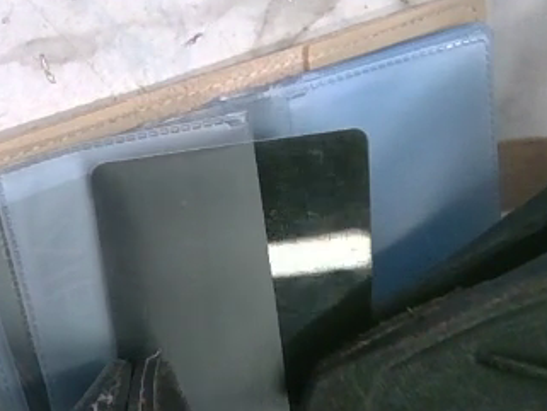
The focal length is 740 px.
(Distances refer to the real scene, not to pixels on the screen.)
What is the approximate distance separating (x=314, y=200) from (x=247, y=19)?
1.68 inches

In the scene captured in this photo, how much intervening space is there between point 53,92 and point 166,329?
5.1 centimetres

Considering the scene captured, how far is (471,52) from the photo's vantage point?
192mm

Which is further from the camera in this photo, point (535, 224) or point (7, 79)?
point (535, 224)

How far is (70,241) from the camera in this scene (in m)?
0.135

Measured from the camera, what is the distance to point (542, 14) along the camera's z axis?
222mm

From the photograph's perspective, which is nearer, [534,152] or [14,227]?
[14,227]

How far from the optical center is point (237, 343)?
150 millimetres

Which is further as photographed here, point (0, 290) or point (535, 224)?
point (535, 224)

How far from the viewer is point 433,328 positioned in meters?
0.141

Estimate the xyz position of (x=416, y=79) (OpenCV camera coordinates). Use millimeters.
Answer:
(33, -29, 182)

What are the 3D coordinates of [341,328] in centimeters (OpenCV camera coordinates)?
(1.4, 2.6, 15.6)

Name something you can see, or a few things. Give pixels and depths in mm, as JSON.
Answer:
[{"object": "dark grey card", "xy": [193, 290], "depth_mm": 145}]

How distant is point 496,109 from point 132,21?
114 mm

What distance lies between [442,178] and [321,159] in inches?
2.06

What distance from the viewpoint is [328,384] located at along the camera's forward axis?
0.472 ft

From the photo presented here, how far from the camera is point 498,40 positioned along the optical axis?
212 millimetres

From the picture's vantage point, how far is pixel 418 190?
186 mm
